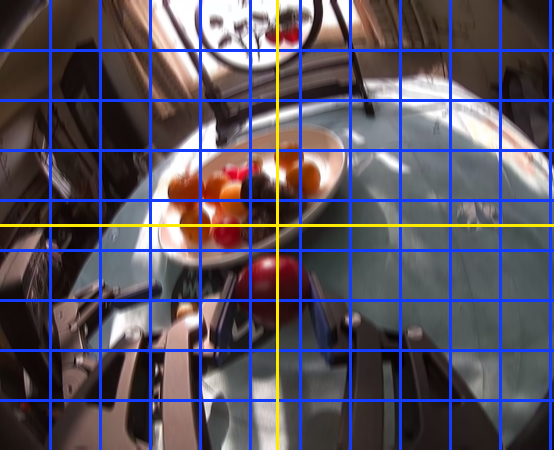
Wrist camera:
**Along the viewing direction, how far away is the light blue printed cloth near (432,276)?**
121mm

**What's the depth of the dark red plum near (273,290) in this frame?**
98mm

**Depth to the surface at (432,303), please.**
110mm

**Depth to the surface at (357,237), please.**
175mm

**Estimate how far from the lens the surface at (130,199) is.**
459mm

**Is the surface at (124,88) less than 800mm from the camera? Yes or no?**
no

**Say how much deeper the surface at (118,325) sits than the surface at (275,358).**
72mm

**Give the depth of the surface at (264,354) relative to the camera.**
138mm

